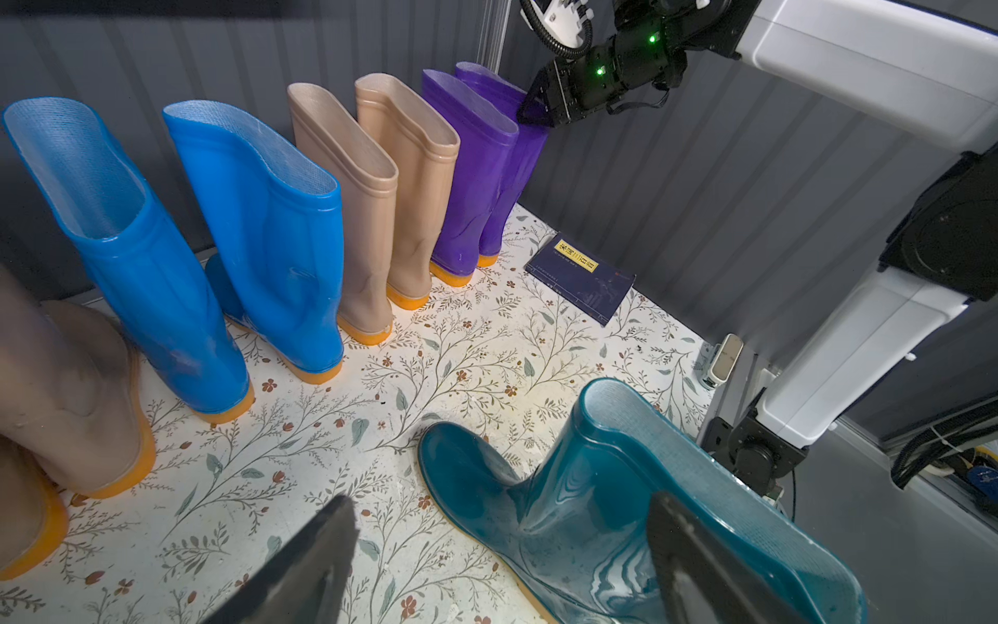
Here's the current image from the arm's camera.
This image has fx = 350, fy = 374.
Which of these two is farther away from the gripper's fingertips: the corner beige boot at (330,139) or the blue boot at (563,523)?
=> The corner beige boot.
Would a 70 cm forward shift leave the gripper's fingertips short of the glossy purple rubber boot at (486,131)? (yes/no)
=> No.
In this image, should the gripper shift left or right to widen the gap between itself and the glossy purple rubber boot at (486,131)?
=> Right.
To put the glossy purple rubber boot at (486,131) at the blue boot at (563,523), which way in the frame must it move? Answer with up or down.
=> Down.
